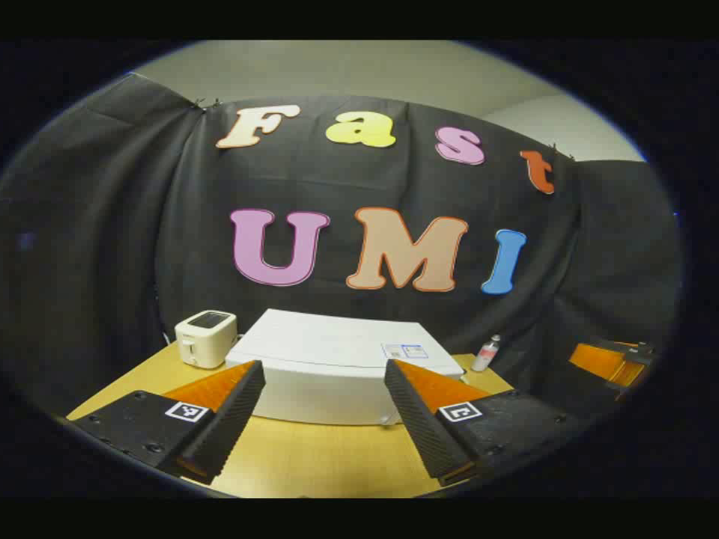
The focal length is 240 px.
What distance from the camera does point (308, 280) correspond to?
681mm

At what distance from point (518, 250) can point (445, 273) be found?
0.28 meters

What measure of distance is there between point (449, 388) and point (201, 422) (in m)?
0.11

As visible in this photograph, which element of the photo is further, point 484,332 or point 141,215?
point 484,332

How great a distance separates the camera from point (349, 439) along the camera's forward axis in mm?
339

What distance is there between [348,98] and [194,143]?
594 millimetres

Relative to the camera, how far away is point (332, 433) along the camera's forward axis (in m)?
0.35

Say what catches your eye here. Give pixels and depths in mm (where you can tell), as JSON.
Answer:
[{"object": "wooden table", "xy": [297, 457]}, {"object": "white microwave oven", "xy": [333, 367]}, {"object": "cream toaster", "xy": [206, 338], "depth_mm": 472}]

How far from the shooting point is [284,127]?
63.3 cm

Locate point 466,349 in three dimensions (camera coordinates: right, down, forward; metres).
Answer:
(0.386, 0.314, 0.743)

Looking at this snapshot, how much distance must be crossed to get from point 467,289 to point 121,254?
1098mm

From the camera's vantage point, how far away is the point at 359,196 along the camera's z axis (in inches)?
26.52

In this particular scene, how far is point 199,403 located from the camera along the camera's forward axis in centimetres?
6.9

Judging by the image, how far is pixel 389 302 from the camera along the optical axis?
0.71 meters

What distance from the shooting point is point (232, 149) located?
2.037 feet

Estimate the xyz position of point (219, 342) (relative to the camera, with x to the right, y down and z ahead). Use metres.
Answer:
(-0.360, 0.218, 0.517)

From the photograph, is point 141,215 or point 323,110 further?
point 323,110
